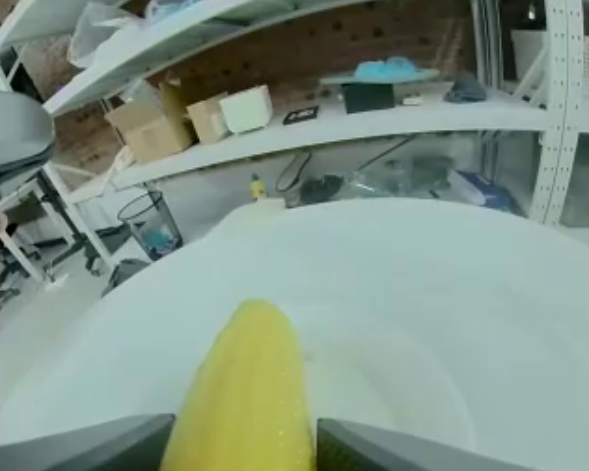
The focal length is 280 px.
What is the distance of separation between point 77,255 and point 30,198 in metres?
0.786

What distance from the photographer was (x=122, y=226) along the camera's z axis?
1.870m

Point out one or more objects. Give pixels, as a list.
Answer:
- shallow white plate (418, 367)

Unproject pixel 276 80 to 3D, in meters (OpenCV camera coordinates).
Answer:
(-0.065, -0.731, 1.278)

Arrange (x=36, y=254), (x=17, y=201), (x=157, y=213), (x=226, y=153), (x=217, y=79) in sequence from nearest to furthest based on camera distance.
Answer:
(x=226, y=153) → (x=157, y=213) → (x=217, y=79) → (x=17, y=201) → (x=36, y=254)

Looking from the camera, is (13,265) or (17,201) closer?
(17,201)

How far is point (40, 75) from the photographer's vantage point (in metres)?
1.383

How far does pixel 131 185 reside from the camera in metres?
1.008

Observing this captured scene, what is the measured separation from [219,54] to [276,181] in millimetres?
683

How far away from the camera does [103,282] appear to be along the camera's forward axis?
4.849 ft

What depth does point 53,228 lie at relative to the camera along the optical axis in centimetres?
217.3

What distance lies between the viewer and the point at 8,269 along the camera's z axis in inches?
78.89

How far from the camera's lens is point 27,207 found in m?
2.098

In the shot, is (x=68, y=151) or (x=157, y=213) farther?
(x=68, y=151)

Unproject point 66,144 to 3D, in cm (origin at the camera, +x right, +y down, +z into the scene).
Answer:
(-164.6, -75.3, 166.2)

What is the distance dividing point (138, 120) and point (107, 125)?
96.3cm

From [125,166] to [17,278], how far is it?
2.268m

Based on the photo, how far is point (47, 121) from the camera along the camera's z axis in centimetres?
8.0
